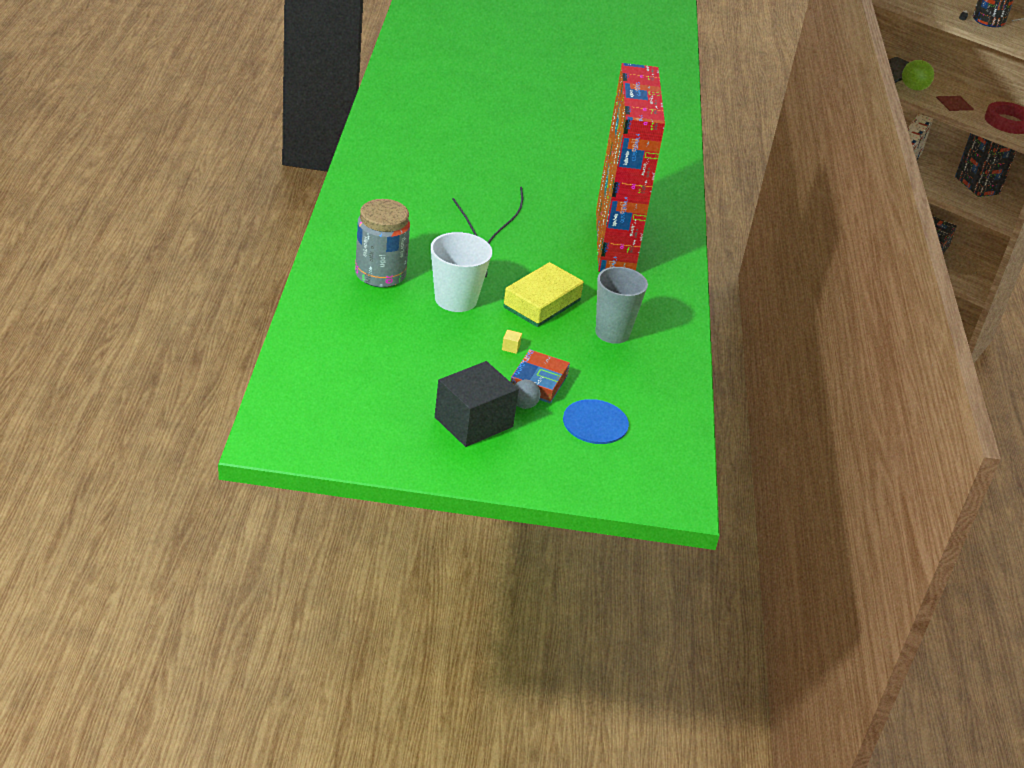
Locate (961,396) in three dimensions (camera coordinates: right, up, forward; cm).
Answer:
(56.6, -1.6, 179.4)

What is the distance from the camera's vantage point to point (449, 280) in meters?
2.073

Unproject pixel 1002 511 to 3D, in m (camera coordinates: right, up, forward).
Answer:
(1.091, -0.284, 3.168)

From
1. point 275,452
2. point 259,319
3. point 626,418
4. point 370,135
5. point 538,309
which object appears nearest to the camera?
point 275,452

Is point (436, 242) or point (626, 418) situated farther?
point (436, 242)

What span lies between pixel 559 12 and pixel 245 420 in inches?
57.63

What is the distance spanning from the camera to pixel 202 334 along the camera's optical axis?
3.340m

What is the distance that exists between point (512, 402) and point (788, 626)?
3.146 feet

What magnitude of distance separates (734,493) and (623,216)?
1.106m

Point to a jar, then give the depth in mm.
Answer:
[382, 243], 2086 mm

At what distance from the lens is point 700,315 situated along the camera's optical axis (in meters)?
2.180

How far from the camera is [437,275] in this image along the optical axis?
82.02 inches

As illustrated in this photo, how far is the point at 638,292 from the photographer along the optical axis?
2.087 m

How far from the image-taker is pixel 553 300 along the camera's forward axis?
210.6 centimetres

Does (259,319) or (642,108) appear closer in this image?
(642,108)

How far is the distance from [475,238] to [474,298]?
0.090 m

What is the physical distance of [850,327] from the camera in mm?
2441

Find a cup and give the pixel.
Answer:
(459,269)

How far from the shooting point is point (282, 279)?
11.643ft
